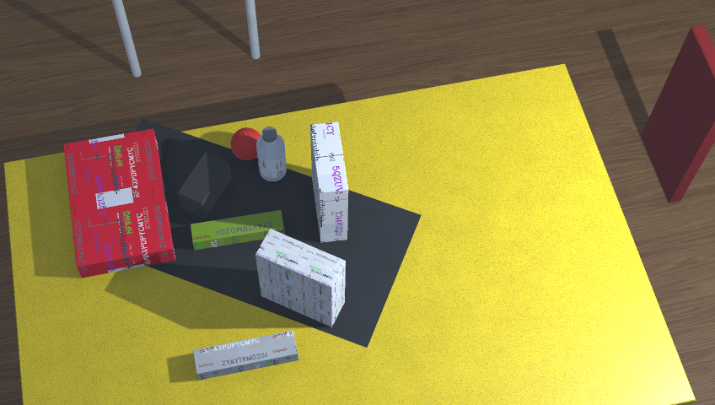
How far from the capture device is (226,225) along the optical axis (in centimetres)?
219.2

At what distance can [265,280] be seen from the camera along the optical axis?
2076 millimetres

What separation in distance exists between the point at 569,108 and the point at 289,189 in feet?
2.133

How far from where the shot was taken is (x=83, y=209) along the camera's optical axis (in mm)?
2184

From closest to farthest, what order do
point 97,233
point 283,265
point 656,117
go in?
point 283,265 < point 97,233 < point 656,117

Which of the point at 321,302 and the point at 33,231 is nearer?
the point at 321,302

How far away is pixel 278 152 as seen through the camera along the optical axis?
219.8 cm

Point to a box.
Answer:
(245,355)

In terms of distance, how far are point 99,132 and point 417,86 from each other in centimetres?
100.1

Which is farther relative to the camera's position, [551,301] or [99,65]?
[99,65]

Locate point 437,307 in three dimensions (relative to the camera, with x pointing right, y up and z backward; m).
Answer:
(0.159, -0.210, -2.153)

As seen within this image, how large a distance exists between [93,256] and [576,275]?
3.186 feet

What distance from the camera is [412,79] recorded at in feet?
11.234

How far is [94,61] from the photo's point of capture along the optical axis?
3436mm

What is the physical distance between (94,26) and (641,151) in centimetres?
178.7

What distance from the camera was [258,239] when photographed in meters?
2.213

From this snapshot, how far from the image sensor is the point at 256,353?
2.059 m

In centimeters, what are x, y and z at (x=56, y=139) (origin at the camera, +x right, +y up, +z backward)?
(-92.1, 19.2, -329.2)
